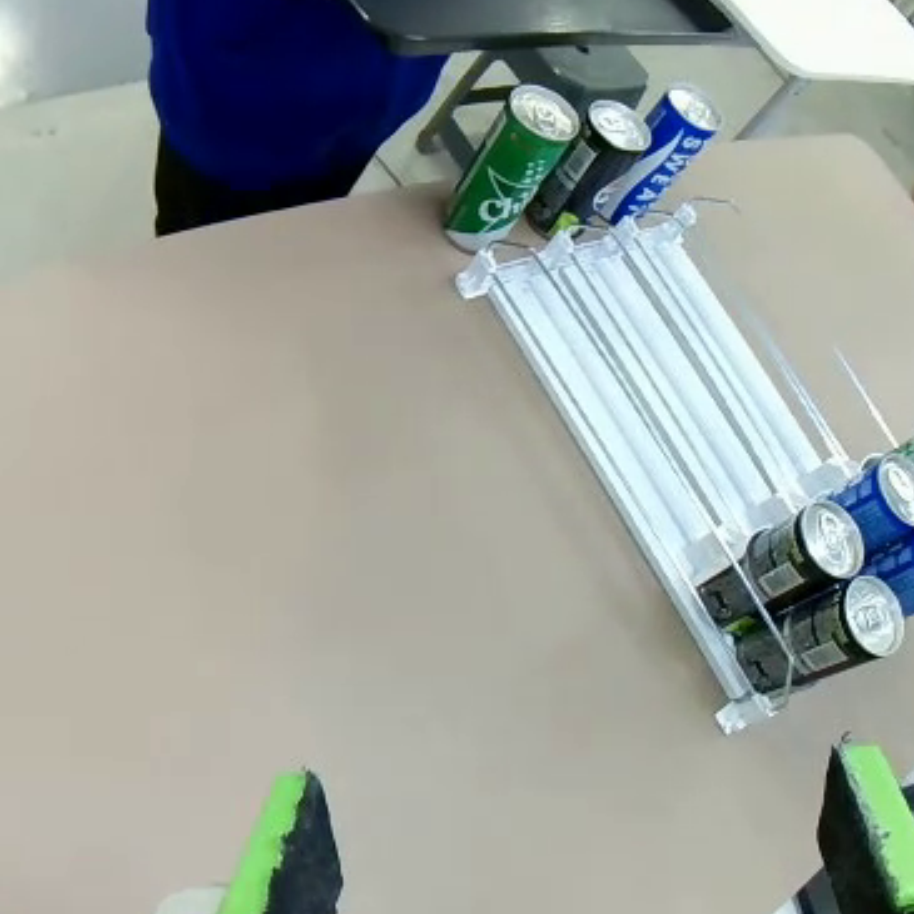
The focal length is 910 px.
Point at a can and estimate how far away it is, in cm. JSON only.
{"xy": [537, 126], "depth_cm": 56.0}
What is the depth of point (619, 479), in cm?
63.6
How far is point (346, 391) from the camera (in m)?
0.577
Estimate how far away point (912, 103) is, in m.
3.386
